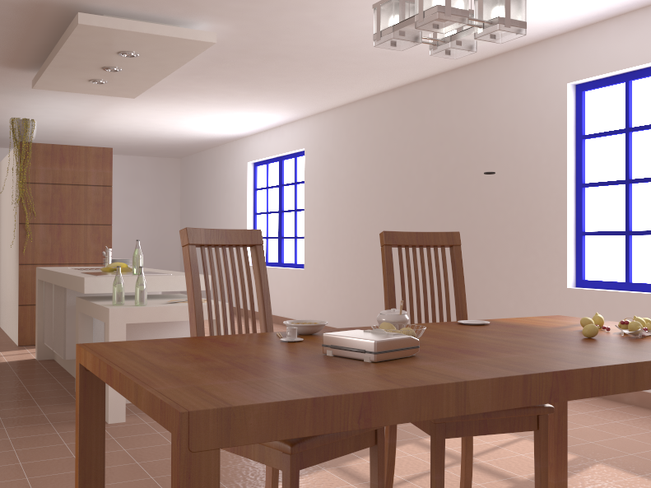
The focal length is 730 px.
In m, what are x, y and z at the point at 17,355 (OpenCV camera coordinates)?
(-2.75, 1.00, 6.49)

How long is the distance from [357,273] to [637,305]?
132 inches

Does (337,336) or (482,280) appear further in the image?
(482,280)

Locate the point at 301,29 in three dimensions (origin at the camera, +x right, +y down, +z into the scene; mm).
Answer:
(-165, -1488, 5036)

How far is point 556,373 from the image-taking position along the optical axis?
1581 mm

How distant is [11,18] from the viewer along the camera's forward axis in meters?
4.79

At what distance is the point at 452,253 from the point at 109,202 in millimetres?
5383

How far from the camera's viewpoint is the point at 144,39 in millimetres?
4800

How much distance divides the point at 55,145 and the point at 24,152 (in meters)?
0.32

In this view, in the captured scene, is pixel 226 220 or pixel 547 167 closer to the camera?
pixel 547 167

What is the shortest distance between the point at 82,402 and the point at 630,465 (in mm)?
2577

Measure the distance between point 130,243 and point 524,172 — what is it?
8.35 metres

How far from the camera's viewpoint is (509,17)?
76.7 inches

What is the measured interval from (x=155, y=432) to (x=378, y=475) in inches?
78.6

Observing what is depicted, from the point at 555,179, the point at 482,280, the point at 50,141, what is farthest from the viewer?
the point at 50,141

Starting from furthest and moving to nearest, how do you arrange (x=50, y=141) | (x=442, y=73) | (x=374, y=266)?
(x=50, y=141), (x=374, y=266), (x=442, y=73)

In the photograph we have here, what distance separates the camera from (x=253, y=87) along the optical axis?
6.93m

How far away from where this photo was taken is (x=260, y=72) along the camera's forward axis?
6325 millimetres

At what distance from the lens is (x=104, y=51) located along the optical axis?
16.7 feet

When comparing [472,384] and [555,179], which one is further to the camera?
[555,179]

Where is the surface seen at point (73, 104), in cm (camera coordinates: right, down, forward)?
(-271, -150, 779)

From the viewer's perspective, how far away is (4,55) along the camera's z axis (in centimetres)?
573

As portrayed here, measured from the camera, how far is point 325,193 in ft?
26.8
